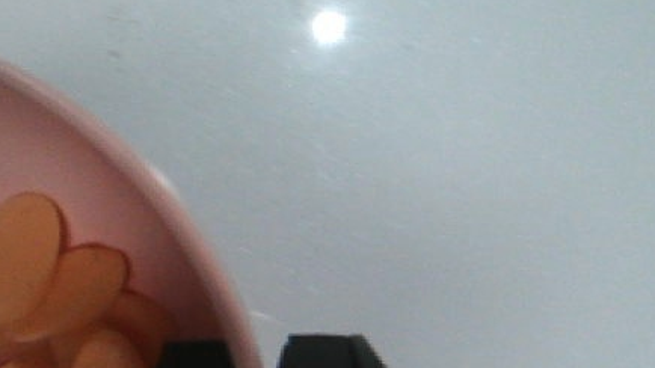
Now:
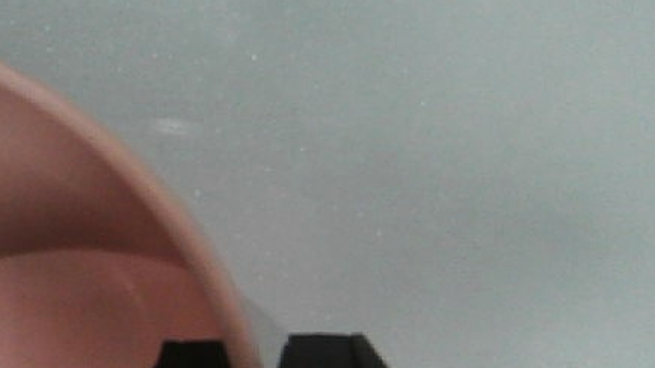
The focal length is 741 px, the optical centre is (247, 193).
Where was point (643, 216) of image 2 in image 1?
out of view
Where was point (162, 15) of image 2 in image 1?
out of view
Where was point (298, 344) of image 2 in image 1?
on the gripper
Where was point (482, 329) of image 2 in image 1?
out of view
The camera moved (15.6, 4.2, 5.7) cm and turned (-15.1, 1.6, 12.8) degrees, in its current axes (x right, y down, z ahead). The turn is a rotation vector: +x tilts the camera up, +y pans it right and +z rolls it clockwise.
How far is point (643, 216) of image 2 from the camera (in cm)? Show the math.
Same point in image 1: out of view, so can't triangulate
Depth ≈ 16.7 cm
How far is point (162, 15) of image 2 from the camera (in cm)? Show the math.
Same point in image 1: out of view, so can't triangulate
Depth ≈ 18.5 cm
